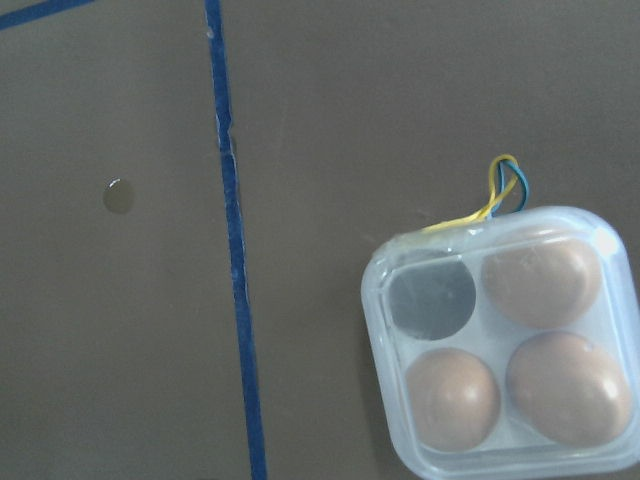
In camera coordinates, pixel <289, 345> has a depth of 27 centimetres.
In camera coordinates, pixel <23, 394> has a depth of 32 centimetres.
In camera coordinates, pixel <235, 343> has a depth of 28 centimetres.
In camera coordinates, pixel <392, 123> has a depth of 26 centimetres.
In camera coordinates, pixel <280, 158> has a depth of 27 centimetres.
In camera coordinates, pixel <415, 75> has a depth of 25 centimetres.
